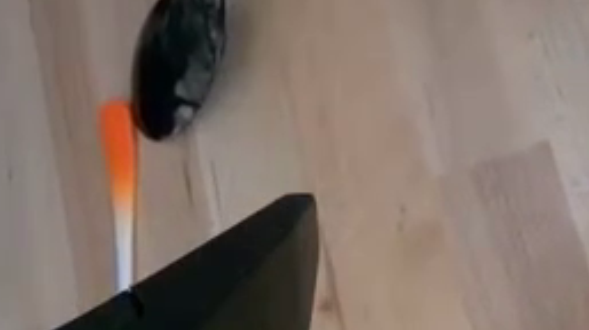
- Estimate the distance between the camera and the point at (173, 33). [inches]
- 12.0 inches.
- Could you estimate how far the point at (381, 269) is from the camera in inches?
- 10.3 inches.
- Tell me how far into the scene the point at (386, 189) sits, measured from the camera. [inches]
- 10.4 inches.
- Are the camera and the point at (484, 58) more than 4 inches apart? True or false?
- True.
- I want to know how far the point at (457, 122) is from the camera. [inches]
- 9.9 inches.
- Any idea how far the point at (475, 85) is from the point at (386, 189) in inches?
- 1.9 inches.
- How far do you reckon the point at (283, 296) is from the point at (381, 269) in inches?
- 6.8 inches.
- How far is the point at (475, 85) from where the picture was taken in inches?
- 9.8 inches.
